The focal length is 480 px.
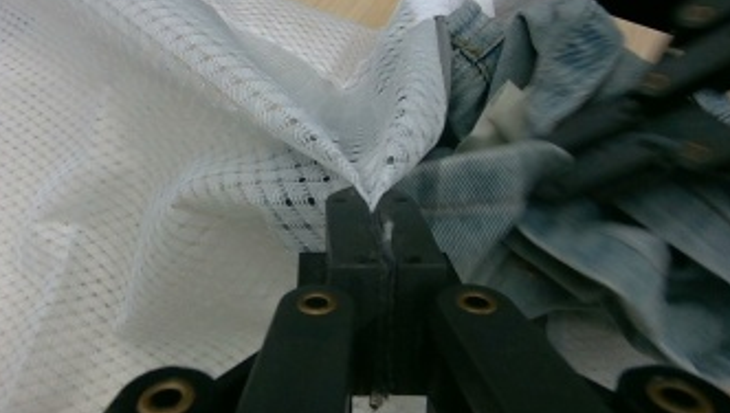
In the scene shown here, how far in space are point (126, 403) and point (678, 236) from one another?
6.03 inches

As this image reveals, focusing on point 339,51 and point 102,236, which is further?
point 339,51

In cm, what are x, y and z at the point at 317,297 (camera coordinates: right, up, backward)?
(-0.7, -1.4, -7.2)

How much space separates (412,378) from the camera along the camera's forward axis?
0.268 feet

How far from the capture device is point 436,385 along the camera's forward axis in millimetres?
76

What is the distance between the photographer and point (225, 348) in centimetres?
19.6

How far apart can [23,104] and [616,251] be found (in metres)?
0.279

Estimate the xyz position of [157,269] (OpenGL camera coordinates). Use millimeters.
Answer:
(-77, -23, -170)

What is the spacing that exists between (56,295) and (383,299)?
185 mm

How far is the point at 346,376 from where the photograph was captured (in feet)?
0.187

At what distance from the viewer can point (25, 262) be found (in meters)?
0.212

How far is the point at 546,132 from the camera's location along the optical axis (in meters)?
0.167

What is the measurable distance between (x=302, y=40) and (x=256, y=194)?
22.0cm

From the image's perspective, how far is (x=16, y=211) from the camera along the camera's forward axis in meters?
0.225

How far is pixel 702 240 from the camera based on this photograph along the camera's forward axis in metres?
0.146

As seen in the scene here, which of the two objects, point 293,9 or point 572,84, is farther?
point 293,9

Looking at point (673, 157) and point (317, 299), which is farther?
point (673, 157)
